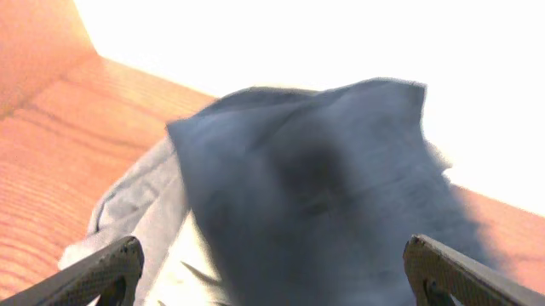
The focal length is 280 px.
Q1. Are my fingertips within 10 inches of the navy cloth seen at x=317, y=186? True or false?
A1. True.

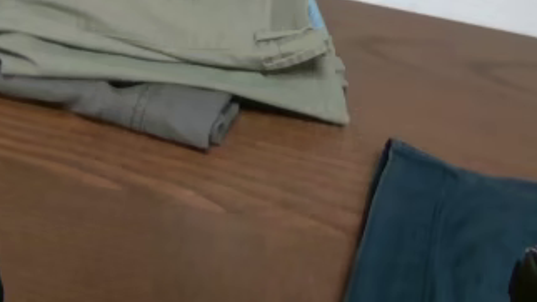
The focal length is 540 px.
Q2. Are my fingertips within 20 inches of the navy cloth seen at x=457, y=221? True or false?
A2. True.

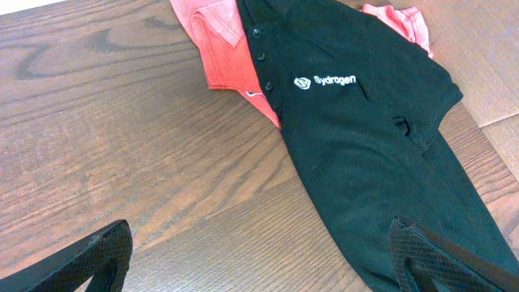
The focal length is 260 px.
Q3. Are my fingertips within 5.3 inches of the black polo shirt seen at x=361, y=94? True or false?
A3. False.

